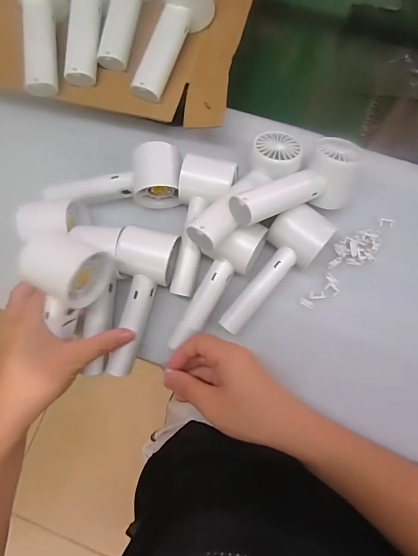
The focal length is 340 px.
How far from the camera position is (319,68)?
0.448 metres

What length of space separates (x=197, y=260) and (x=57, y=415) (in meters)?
0.966

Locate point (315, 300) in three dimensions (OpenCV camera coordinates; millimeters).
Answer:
(123, 26, 380)

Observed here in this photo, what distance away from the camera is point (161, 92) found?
1.299ft

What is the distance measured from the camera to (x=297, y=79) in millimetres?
448

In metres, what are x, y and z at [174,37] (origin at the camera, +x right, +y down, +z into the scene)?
(-0.037, -0.270, 0.382)

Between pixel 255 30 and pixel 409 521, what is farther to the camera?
pixel 255 30

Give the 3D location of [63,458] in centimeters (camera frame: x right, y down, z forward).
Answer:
(-43.4, 54.8, 107.8)

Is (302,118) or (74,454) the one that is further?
(74,454)

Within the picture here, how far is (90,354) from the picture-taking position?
1.105 ft

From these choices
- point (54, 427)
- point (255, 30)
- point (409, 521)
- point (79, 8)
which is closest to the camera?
point (409, 521)

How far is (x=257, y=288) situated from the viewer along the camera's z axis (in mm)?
357

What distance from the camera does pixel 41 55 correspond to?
399 millimetres

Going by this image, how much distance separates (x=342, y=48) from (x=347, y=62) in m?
0.024

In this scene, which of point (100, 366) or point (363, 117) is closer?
point (100, 366)

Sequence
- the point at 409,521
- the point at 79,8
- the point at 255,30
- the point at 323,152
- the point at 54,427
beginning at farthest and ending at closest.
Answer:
the point at 54,427 → the point at 255,30 → the point at 79,8 → the point at 323,152 → the point at 409,521

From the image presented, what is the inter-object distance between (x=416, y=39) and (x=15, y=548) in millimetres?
1373

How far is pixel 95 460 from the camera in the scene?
1.110 meters

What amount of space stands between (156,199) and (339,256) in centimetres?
22.4

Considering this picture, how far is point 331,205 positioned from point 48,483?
3.677 feet

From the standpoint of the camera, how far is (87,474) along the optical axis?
1089 mm

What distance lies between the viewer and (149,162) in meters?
0.384

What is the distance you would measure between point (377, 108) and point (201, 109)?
23.4 cm
